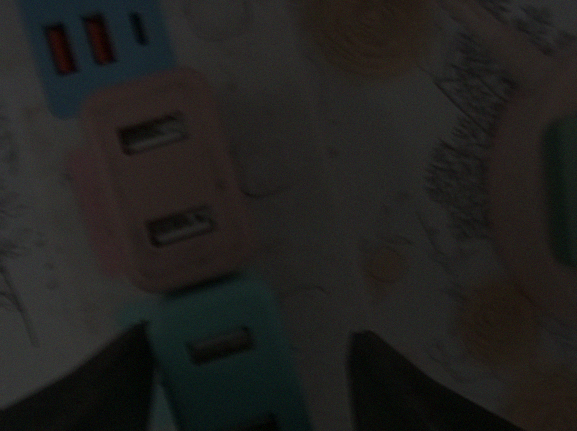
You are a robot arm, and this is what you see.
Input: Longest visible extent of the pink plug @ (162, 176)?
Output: around 3.9 cm
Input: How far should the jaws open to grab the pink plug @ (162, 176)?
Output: around 2.5 cm
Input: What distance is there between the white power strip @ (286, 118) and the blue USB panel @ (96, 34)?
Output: around 5.3 cm
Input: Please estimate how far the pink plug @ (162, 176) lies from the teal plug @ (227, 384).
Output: around 4.2 cm
